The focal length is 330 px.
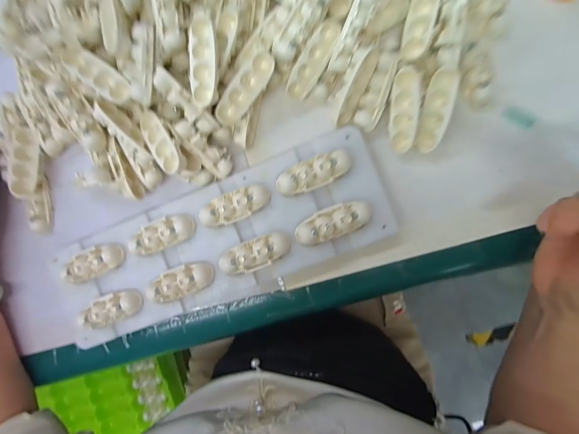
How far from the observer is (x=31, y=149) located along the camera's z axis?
0.288 metres

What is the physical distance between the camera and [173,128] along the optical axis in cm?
26.5

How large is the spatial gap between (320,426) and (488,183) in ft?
0.810

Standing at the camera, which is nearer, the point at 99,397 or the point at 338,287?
the point at 338,287

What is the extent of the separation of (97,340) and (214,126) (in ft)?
0.756

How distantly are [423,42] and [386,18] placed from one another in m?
0.039

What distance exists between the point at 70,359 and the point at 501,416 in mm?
440

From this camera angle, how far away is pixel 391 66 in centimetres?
27.3

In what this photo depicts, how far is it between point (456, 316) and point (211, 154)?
106.0cm

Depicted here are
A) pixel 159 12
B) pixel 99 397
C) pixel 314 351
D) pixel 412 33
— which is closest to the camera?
pixel 159 12

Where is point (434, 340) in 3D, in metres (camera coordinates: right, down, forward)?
(0.466, 0.402, 1.110)

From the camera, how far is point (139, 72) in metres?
0.239

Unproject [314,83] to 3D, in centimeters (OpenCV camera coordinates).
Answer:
(2.0, -11.4, 28.2)

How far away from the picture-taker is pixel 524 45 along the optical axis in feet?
1.091

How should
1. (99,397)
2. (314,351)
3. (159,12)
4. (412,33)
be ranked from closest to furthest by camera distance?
1. (159,12)
2. (412,33)
3. (314,351)
4. (99,397)

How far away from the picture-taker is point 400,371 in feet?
1.351

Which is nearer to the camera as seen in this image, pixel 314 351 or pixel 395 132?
pixel 395 132

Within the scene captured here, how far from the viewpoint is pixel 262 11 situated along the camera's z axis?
267mm

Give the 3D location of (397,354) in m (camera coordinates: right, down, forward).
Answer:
(0.133, 0.171, 0.420)

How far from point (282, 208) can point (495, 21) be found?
0.761ft

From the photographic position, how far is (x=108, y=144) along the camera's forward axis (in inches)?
10.87

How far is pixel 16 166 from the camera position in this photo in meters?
0.279

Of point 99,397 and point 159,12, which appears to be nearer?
point 159,12
